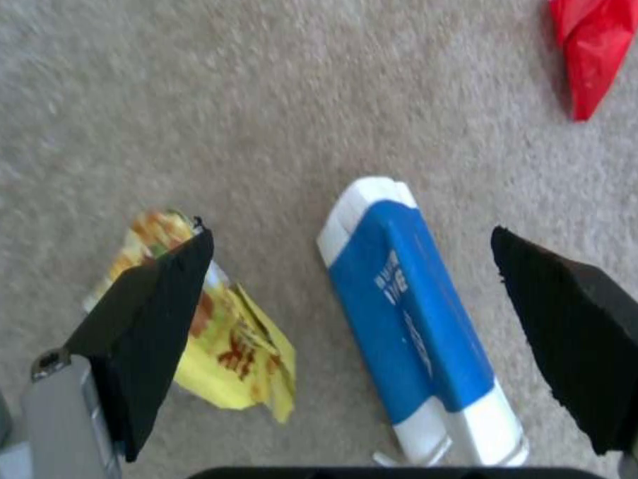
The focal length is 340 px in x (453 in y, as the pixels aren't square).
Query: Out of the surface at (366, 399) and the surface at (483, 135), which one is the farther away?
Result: the surface at (483, 135)
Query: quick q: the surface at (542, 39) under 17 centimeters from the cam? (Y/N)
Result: N
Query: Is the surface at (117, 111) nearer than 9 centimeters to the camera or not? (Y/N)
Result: N
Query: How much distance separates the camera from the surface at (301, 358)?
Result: ~20.7 centimeters
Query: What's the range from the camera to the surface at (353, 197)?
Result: ~18.0 centimeters
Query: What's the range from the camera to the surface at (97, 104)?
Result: ~19.4 centimeters
